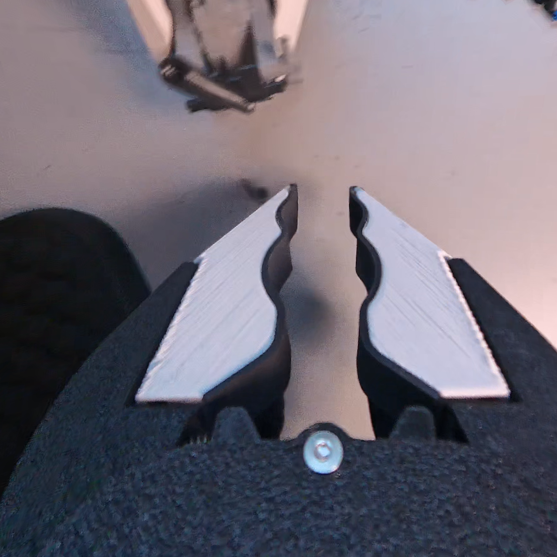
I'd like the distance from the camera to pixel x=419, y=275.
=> about 0.087 m
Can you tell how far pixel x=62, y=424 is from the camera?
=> about 0.069 m
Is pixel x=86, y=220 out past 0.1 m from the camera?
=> yep
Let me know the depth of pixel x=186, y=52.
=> about 0.139 m
